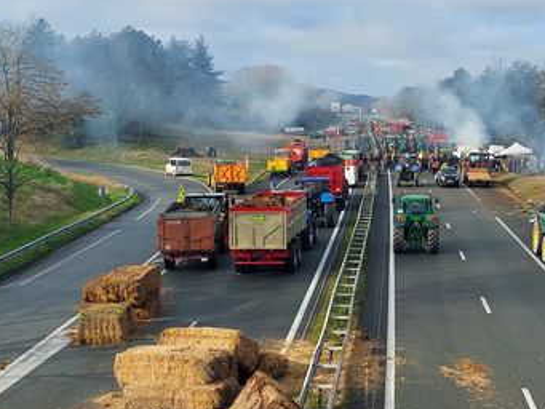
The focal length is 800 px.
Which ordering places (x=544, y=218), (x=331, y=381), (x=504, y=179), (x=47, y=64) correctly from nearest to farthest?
(x=331, y=381)
(x=544, y=218)
(x=47, y=64)
(x=504, y=179)

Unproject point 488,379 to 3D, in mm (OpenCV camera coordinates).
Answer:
(4333, 3533, 15634)

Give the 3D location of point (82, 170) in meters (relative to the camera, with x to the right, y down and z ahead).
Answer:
(-17.31, -3.17, 76.47)

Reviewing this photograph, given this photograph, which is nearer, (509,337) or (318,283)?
(509,337)

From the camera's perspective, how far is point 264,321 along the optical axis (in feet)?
68.9

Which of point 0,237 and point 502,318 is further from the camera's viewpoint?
point 0,237

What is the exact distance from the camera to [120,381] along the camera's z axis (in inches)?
586

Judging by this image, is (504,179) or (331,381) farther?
(504,179)

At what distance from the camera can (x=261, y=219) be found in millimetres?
26463

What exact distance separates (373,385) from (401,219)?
16387 millimetres

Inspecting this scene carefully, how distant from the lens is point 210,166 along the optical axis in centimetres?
7819

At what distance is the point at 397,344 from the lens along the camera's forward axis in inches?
723

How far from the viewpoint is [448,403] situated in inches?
564

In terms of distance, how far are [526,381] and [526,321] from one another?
5.07 metres

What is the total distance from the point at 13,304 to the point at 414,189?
3669 cm

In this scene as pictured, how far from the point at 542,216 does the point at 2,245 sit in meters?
22.8

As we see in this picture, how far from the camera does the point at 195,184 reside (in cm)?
6573

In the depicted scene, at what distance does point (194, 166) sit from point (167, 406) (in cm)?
6497

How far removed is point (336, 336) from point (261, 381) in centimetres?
569

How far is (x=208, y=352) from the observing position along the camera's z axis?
48.7 ft

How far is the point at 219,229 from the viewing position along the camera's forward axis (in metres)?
30.7

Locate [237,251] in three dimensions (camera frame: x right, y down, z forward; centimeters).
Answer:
(-112, 156, 2670)

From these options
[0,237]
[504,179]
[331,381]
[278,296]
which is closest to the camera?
[331,381]
